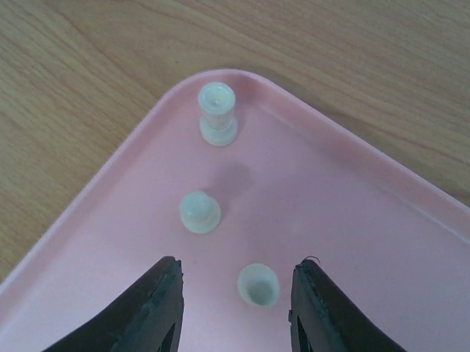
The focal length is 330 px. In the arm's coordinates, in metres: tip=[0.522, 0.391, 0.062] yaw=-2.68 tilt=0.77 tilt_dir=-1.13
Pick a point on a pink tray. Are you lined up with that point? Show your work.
Pink tray: pixel (301, 189)
Going straight down, the gripper lands at: (240, 274)
Gap right in the image ≈ 0.026 m
Gap up in the image ≈ 0.035 m
Image right, in the arm's axes = (cos(yaw), sin(yaw)) = (cos(-2.68), sin(-2.68)) = (-0.895, -0.445)
Image up, in the arm's axes = (-sin(yaw), cos(yaw)) = (0.445, -0.895)
Move = gap right · image right + gap up · image up = 0.026 · (-0.895, -0.445) + 0.035 · (0.445, -0.895) = (-0.008, -0.043) m
New position = tip + move = (0.522, 0.391) + (-0.008, -0.043) = (0.514, 0.348) m
Length of the move = √((-0.008)² + (-0.043)²) = 0.044 m
Lined up (within 0.02 m)? 0.044 ≥ 0.02, so no
